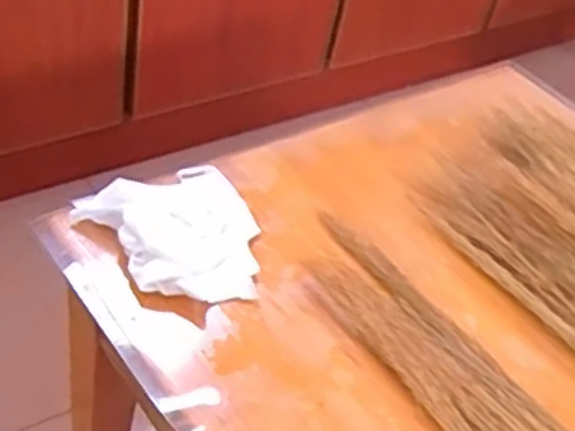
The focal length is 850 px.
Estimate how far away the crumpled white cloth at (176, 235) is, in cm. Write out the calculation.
Endpoints: (71, 223), (256, 223)
True size ≈ 15.7 cm
Size in the image = 256 - 71 = 185 px
Distance from the camera = focal length · true size / size in the image = 850 · 15.7 / 185 = 72.1 cm
